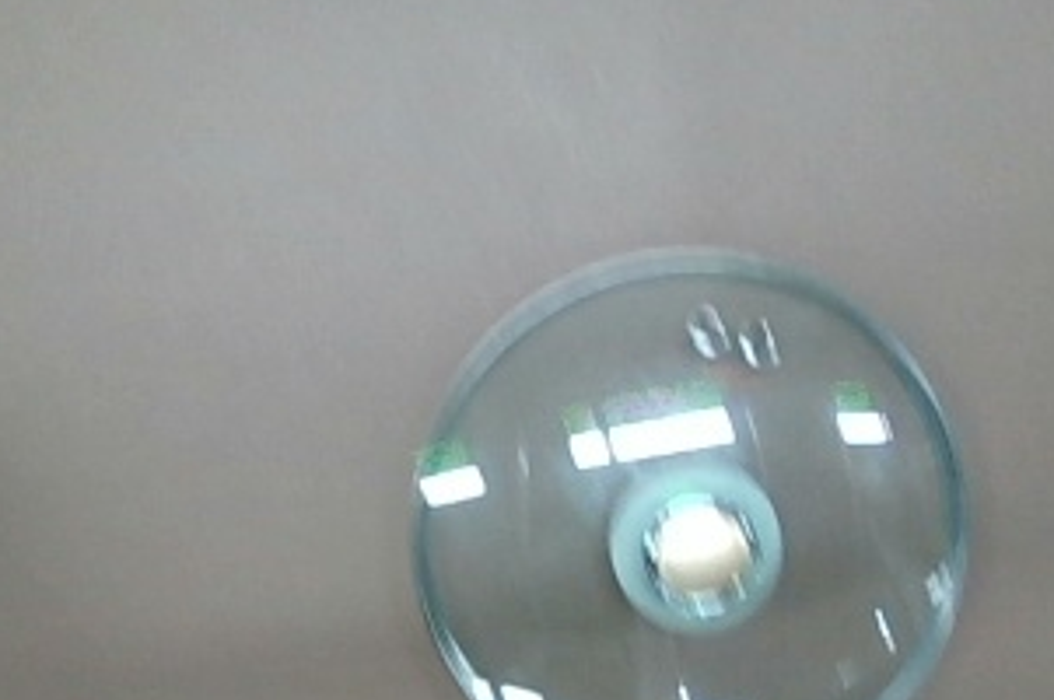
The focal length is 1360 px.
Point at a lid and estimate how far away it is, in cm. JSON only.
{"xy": [688, 516], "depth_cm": 56.1}
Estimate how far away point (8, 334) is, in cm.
58.8
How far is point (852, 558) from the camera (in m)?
0.59
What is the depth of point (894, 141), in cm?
56.4
